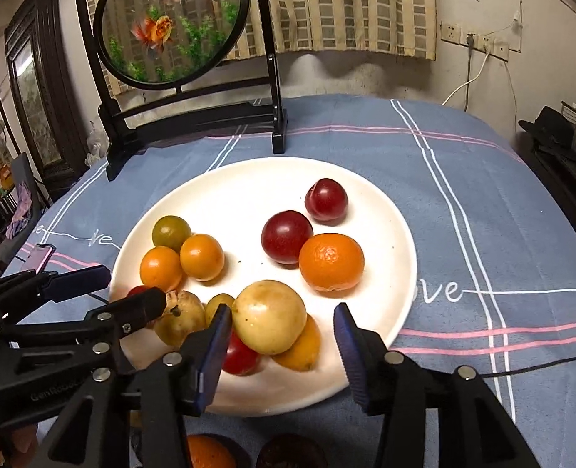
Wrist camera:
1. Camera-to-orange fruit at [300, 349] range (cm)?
13.5
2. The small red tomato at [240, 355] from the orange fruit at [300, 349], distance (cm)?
3.6
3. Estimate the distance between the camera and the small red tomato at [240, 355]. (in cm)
13.7
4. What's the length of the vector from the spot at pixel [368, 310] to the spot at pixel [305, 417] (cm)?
8.3
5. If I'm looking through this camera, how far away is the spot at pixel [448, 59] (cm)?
67.6
